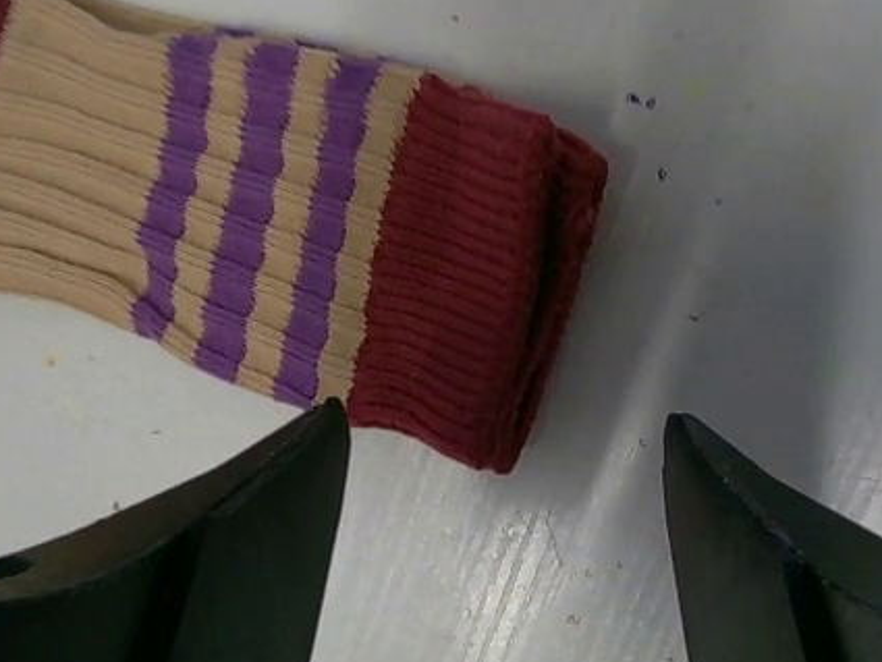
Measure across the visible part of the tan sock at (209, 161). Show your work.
Physical span ≈ 7.5 cm
Opposite edges: (158, 341), (246, 34)
Span in the image = √((246 - 158)² + (341 - 34)²) = 319 px
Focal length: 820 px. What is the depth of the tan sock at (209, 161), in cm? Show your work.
Distance = focal length · physical span / span in the image = 820 · 7.5 / 319 = 19.3 cm
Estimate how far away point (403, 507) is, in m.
0.194
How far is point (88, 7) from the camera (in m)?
0.200
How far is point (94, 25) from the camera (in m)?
0.192
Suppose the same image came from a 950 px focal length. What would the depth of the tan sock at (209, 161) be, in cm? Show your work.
Distance = focal length · physical span / span in the image = 950 · 7.5 / 319 = 22.3 cm
